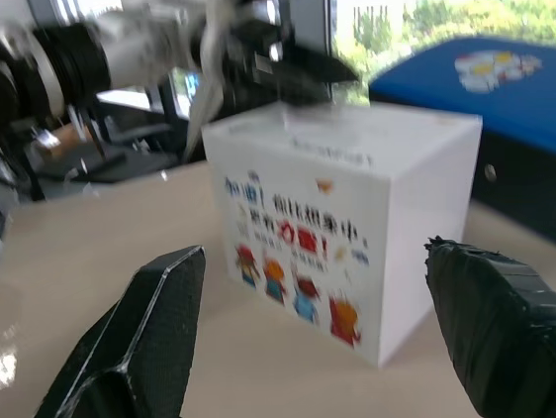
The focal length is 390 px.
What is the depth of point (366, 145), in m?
0.24
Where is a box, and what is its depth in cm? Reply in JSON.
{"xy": [334, 194], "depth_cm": 23.2}
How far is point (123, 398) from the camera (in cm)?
6.1
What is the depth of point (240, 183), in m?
0.29
